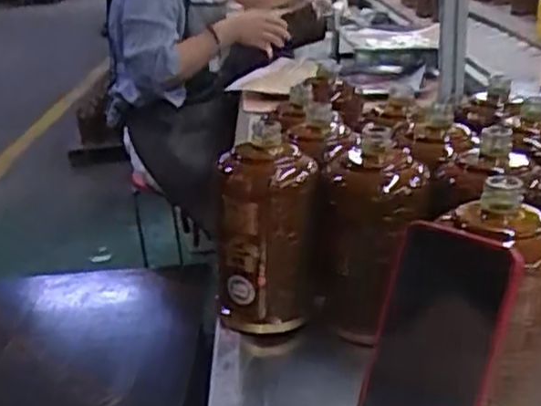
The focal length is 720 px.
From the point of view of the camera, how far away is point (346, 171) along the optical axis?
60.4 centimetres

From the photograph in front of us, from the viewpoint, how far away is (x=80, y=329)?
5.288ft

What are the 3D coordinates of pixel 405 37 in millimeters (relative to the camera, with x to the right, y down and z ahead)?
(322, -393, 1723)

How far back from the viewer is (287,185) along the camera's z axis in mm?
599

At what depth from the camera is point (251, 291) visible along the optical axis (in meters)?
0.622

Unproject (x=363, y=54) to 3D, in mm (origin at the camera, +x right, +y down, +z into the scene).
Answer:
(214, -341, 1658)

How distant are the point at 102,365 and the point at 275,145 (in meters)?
1.054

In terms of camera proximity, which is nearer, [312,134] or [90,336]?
[312,134]

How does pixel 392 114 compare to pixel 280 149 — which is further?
pixel 392 114

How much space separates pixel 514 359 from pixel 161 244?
214.7 centimetres

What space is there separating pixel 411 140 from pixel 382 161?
0.115 meters

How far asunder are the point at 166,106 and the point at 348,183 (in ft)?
3.641

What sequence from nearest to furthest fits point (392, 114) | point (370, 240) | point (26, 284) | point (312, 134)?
1. point (370, 240)
2. point (312, 134)
3. point (392, 114)
4. point (26, 284)

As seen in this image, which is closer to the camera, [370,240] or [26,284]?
[370,240]

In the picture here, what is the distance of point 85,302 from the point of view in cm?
168.3

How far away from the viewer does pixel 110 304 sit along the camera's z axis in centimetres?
163.3

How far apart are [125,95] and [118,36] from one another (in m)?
0.136

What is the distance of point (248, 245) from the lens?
0.609 m

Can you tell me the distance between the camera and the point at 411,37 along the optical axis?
1.674 m

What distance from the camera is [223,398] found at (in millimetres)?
548

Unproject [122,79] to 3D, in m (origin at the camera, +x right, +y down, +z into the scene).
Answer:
(-0.350, -0.291, 1.701)

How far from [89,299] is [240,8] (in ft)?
4.127

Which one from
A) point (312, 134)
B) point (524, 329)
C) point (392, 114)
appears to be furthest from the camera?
point (392, 114)
